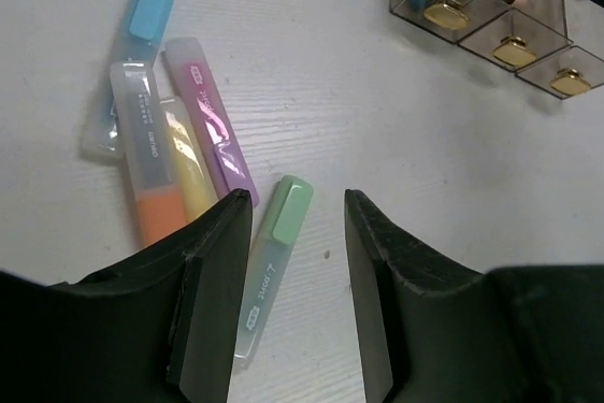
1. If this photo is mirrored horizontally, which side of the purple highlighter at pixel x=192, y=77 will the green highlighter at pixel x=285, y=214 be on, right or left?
Left.
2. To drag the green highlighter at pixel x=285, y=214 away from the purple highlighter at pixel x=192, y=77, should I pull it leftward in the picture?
No.
